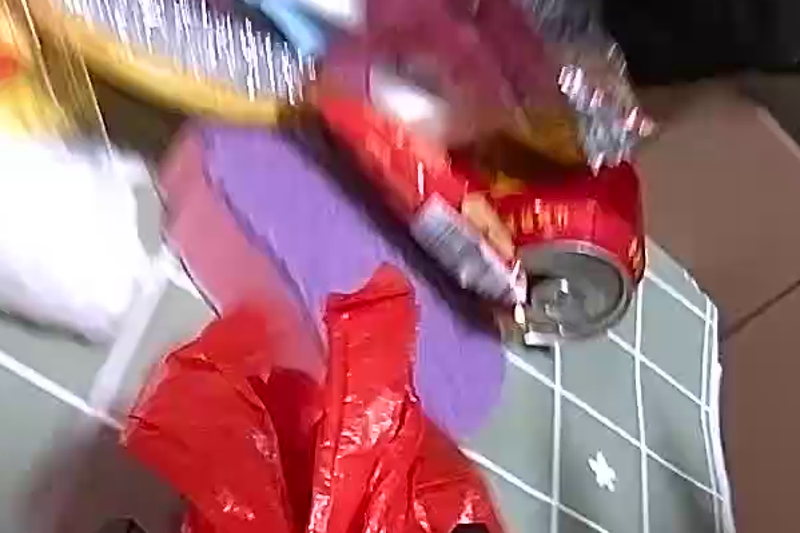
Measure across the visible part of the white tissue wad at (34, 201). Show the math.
True span ≈ 4.0 cm
Endpoints: (3, 309), (53, 137)
Apparent span = √((53 - 3)² + (309 - 137)²) = 179 px
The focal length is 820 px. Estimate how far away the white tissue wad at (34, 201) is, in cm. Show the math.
Distance = focal length · true span / apparent span = 820 · 4.0 / 179 = 18.3 cm
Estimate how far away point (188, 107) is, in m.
0.201
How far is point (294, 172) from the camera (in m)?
0.213
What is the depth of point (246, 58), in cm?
21.6
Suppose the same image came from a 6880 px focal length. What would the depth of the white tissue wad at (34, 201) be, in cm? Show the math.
Distance = focal length · true span / apparent span = 6880 · 4.0 / 179 = 153.7 cm
